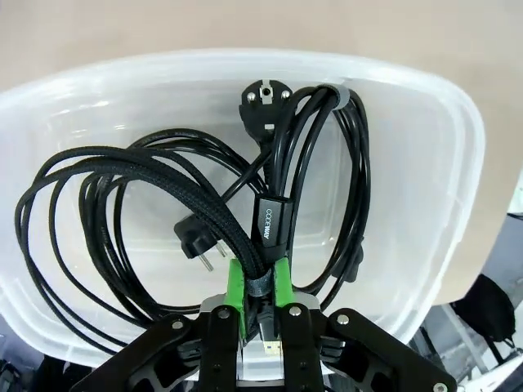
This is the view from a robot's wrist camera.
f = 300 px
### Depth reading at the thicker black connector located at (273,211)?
5.4 inches.

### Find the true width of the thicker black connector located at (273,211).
I'd estimate 0.7 inches.

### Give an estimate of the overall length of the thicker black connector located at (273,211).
I'd guess 1.3 inches.

